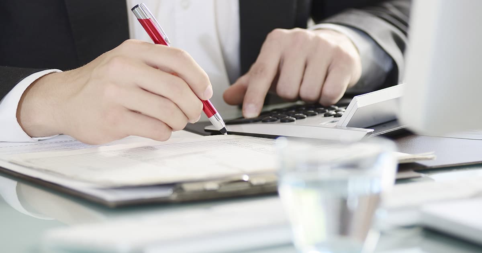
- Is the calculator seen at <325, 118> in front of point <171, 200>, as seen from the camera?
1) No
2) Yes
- 1)
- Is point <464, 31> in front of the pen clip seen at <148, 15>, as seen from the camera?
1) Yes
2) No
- 1)
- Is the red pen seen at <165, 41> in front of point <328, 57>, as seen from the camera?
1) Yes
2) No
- 1)
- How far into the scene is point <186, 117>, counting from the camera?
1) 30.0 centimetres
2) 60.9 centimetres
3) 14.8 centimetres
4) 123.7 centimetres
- 2)
